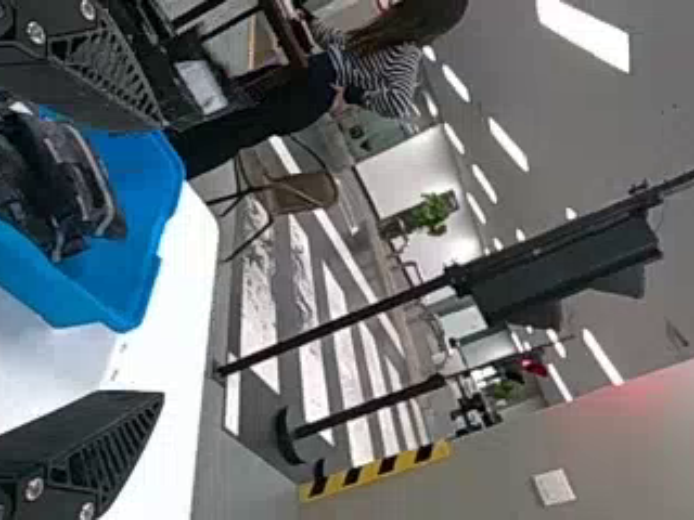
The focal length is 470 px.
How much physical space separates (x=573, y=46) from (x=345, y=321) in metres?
3.04

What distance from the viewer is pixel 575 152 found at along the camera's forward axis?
14.356ft

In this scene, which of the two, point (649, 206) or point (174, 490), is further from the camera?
point (649, 206)

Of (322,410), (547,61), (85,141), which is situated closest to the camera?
(85,141)

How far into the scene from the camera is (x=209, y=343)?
2169mm

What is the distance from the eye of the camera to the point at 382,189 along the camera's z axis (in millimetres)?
6763

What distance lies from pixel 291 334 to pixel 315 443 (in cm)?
73.1

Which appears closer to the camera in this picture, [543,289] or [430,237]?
[543,289]

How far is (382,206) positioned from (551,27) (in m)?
3.45

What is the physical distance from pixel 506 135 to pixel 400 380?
3.46m

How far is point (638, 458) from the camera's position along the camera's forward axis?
189.3 cm

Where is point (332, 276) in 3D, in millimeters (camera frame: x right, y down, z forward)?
(-159, 177, 5145)

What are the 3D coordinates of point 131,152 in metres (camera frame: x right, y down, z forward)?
(-0.282, -0.140, 0.602)

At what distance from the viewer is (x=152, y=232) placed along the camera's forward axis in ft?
1.67

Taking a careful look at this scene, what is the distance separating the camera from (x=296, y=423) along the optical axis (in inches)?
106.39

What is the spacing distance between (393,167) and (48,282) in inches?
258.25

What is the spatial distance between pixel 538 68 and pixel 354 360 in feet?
10.62

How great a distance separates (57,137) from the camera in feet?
1.34

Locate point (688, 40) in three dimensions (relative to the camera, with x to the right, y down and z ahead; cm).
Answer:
(176.5, -114.1, 246.6)

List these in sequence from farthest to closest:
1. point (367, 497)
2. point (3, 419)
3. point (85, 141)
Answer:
point (367, 497)
point (85, 141)
point (3, 419)

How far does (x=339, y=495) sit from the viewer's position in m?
2.29

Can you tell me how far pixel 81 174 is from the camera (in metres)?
0.41
